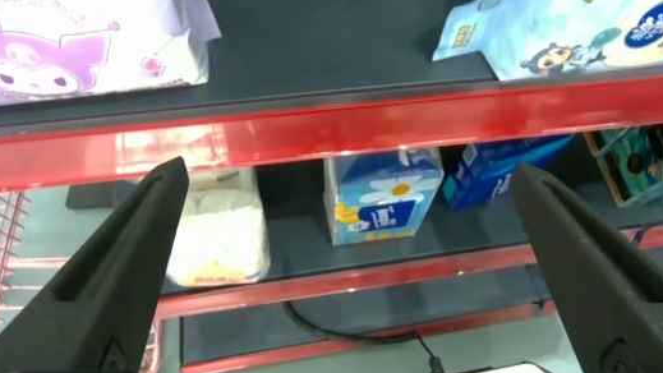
Tell me the distance from the camera to pixel (528, 31).
a. 128mm
b. 267mm

b. 267mm

Depth estimate for pixel (342, 252), please.
a. 432mm
b. 689mm

b. 689mm

Which is the far one, pixel (15, 42) or pixel (335, 134)?
a. pixel (15, 42)
b. pixel (335, 134)

b. pixel (335, 134)

Estimate depth: pixel (518, 7).
a. 264mm
b. 432mm

a. 264mm

If I'm looking through this camera, how far away is pixel (235, 10)?
a. 212mm
b. 329mm

b. 329mm

